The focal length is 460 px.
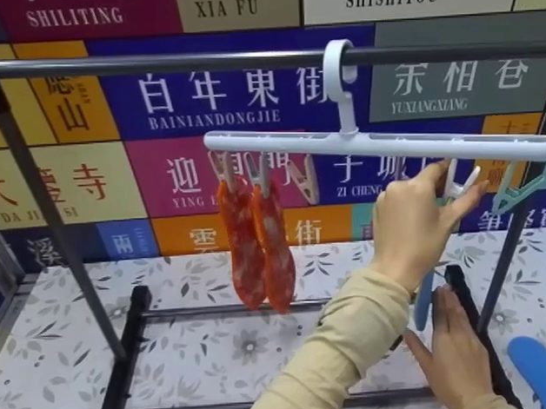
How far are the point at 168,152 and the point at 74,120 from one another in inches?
6.01

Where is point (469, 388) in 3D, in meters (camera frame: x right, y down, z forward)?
(0.222, 0.209, 0.486)

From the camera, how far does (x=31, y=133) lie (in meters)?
0.808

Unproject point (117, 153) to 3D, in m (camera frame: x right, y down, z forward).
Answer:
(-0.271, -0.087, 0.843)

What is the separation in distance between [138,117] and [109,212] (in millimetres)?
224

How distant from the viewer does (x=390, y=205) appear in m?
0.414

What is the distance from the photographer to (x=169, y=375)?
729 mm

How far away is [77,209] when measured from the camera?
90.9 centimetres

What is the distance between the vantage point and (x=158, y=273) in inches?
36.43

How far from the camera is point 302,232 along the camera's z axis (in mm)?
937

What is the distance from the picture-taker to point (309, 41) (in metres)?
0.691

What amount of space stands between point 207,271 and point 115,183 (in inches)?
9.30

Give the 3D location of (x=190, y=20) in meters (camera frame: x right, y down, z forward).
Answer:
(-0.114, -0.257, 0.681)

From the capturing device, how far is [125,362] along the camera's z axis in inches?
28.61

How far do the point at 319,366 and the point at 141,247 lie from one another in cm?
67.2

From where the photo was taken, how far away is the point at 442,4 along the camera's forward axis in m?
0.667
